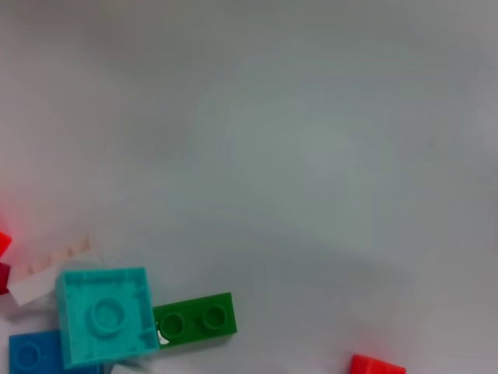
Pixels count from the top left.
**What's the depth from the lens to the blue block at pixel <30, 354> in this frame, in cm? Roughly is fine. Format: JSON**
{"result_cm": 17}

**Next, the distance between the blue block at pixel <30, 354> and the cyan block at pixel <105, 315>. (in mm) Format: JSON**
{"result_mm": 29}

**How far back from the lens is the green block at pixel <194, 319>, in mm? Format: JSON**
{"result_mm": 181}

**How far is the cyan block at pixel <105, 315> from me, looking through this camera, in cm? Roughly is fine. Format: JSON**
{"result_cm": 17}

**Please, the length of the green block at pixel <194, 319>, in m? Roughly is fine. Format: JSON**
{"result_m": 0.03}

